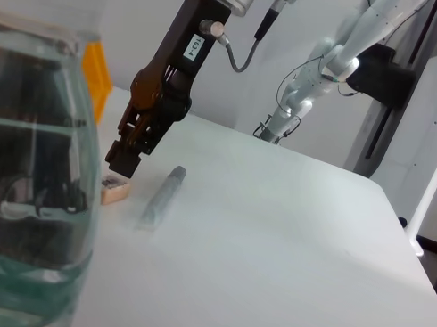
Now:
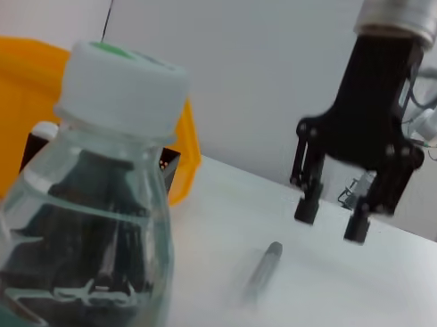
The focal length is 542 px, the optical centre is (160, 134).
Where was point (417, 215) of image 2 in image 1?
[325, 146]
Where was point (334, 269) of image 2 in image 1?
[235, 191]
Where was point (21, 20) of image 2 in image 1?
out of view
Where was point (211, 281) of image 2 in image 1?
[111, 204]
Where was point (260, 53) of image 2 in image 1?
out of view
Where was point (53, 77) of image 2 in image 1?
out of view
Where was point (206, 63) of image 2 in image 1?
out of view
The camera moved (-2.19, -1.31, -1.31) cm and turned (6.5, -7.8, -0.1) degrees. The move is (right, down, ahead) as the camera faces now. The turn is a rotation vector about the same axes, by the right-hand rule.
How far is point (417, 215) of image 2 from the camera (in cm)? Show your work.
Match in image 1: (325, 146)
Lens distortion: small
With the camera's turn undone = (325, 146) rotated by (-6.5, 7.8, 0.1) degrees = (412, 211)
Disparity in x = 412 - 417 = -5 px, too small to triangulate
Estimated depth: about 225.1 cm
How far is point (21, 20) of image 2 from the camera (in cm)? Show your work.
Match in image 1: out of view, so can't triangulate
Estimated depth: about 63.0 cm
